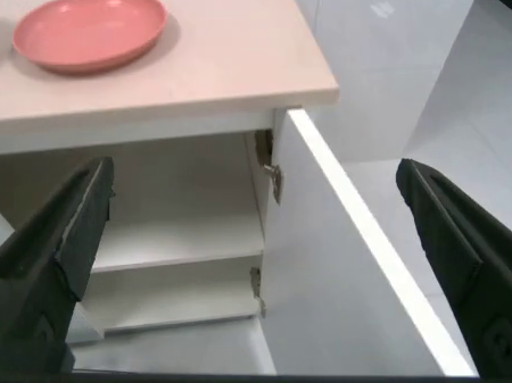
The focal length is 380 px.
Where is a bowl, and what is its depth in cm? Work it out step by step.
Pixel: (93, 28)
Edge pixels: (13, 41), (166, 22)
Apparent size = √((166 − 13)² + (41 − 22)²) = 154 px
Real size ≈ 16.6 cm
Depth = focal length × real size ÷ apparent size = 380 × 16.6 ÷ 154 = 41.0 cm
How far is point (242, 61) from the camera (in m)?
0.380
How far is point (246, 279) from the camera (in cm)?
89.6
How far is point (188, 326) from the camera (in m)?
0.940
